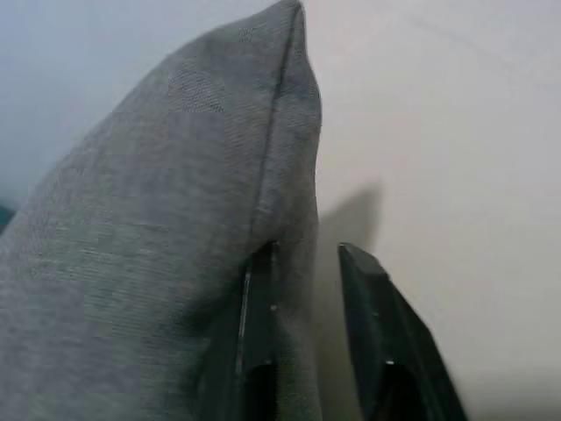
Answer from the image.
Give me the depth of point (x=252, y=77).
Around 10.9 centimetres.
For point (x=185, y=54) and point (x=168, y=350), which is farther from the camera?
Point (x=185, y=54).
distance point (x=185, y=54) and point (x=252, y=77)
Around 2.2 centimetres.
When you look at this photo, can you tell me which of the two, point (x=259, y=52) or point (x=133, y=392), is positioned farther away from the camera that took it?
Point (x=259, y=52).
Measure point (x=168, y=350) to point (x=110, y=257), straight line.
Around 2.6 centimetres.
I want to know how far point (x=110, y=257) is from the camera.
Around 8.5 centimetres.
